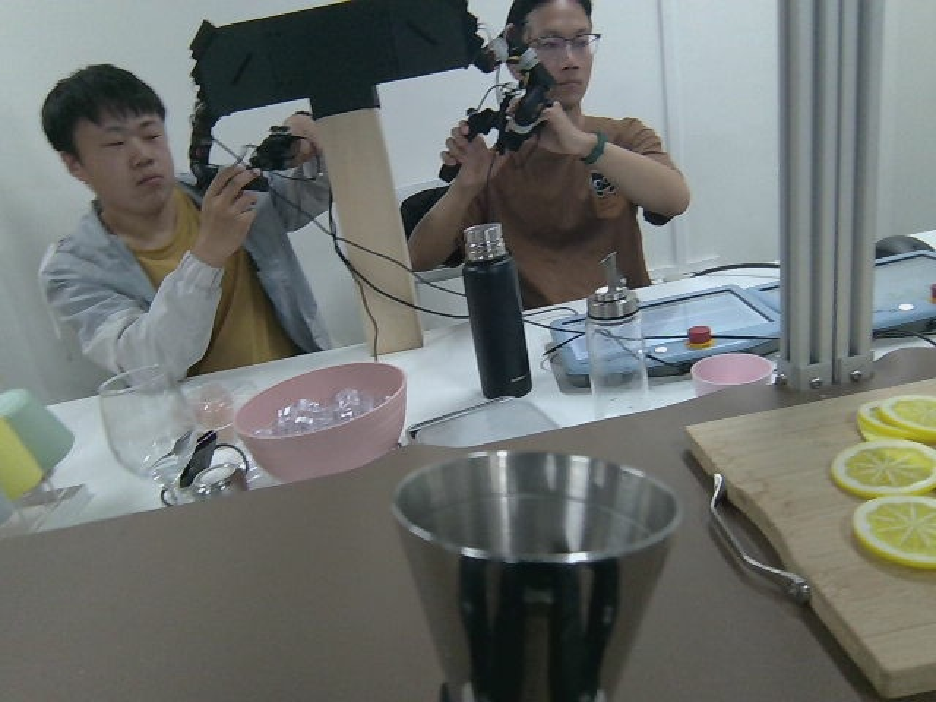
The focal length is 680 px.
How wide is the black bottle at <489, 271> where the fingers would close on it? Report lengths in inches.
2.5 inches
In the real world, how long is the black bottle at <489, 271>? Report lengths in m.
0.220 meters
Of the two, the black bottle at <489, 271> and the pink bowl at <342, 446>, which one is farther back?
the black bottle
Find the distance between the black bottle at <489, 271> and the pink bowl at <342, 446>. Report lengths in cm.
28.4 centimeters
